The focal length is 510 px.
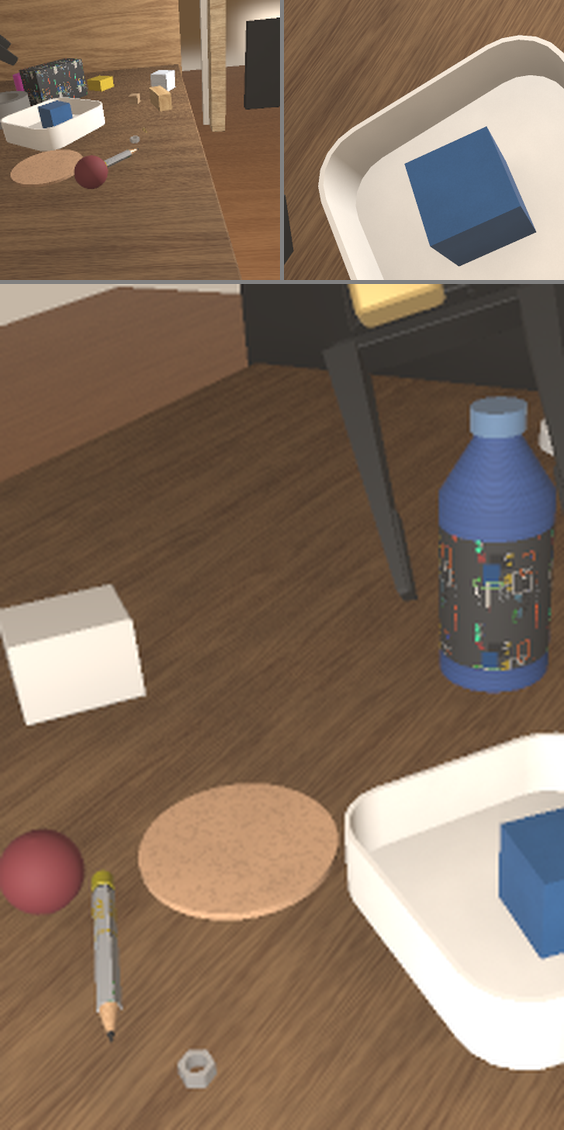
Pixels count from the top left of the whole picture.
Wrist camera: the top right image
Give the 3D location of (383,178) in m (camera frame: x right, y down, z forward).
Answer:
(-0.022, 0.021, 0.287)

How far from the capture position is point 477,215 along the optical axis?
21.3 cm

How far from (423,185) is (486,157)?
3.1cm

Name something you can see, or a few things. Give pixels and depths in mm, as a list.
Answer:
- tray (547, 170): 254 mm
- block (468, 198): 217 mm

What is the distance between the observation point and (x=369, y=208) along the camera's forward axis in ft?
0.924

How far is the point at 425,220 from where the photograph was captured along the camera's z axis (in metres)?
0.220

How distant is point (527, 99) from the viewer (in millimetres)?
275

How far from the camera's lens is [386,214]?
276mm

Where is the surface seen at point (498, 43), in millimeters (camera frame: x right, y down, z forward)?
(38, -50, 257)

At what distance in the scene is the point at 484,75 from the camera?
27.2 cm

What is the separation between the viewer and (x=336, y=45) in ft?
1.140

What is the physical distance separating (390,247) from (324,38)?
0.160 meters

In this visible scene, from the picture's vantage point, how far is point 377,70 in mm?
326
